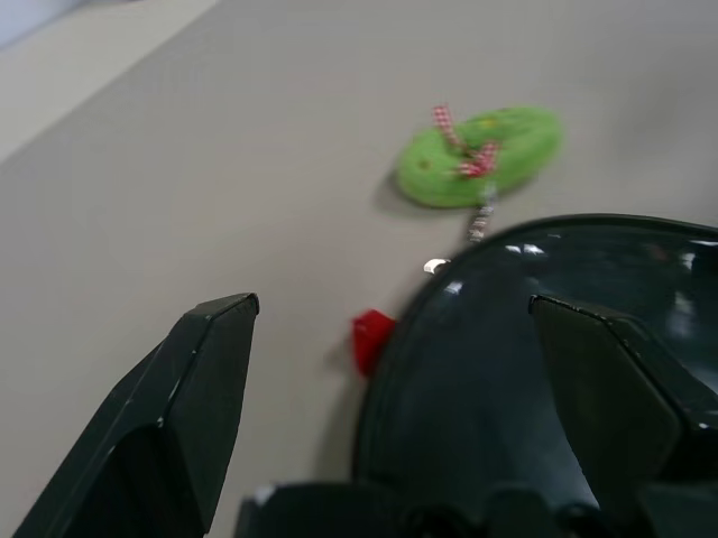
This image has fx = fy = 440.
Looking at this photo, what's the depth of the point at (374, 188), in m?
0.226 m
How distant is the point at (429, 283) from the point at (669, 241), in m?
0.088 m
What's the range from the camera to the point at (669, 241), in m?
0.159 m
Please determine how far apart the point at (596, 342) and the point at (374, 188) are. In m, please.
0.161 m
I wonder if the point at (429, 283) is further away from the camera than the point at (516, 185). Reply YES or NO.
NO
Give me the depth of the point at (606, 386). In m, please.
0.074 m
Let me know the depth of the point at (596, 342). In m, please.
0.078 m
